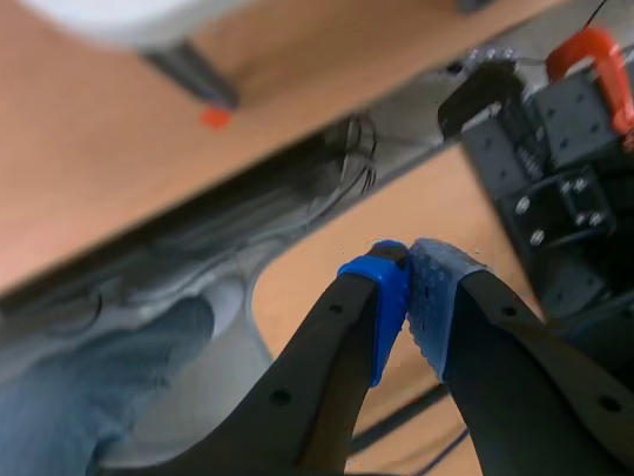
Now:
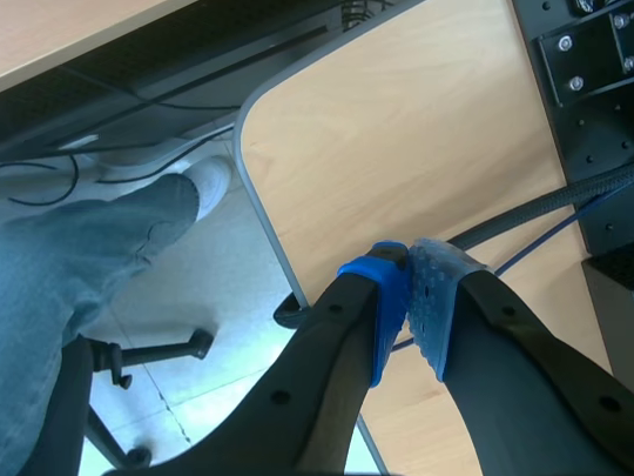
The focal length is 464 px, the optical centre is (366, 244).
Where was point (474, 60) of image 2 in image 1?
[448, 220]
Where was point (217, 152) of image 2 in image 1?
[231, 271]
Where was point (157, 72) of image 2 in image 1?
[178, 228]
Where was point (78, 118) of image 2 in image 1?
[107, 270]
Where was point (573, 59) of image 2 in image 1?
[532, 215]
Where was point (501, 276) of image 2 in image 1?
hidden
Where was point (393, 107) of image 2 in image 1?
hidden
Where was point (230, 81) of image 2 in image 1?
[241, 223]
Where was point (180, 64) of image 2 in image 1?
[197, 220]
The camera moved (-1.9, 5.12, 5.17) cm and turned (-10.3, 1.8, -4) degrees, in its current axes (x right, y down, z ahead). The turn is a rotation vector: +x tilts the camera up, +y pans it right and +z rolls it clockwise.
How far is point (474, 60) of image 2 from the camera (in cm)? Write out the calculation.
Match in image 1: (448, 220)
Lens distortion: small
Without the rotation = (448, 220) rotated by (10.3, -1.8, 4) degrees = (439, 141)
Parallax in y = 141 - 60 = 81 px
Pixels from centre = 141 - 244 = -103 px
Depth = (focal length × move down - pixels from centre × move ahead) / parallax = (464 × 5.12 - (-103) × 5.17) / 81 = (2375.68 - (-532.51)) / 81 = 2908.19 / 81 = 35.9 cm
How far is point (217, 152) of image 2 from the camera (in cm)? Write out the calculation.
Match in image 1: (231, 271)
Lens distortion: small
Without the rotation = (231, 271) rotated by (10.3, -1.8, 4) degrees = (215, 177)
Parallax in y = 177 - 152 = 25 px
Pixels from centre = 177 - 244 = -67 px
Depth = (focal length × move down - pixels from centre × move ahead) / parallax = (464 × 5.12 - (-67) × 5.17) / 25 = (2375.68 - (-346.39)) / 25 = 2722.07 / 25 = 108.9 cm
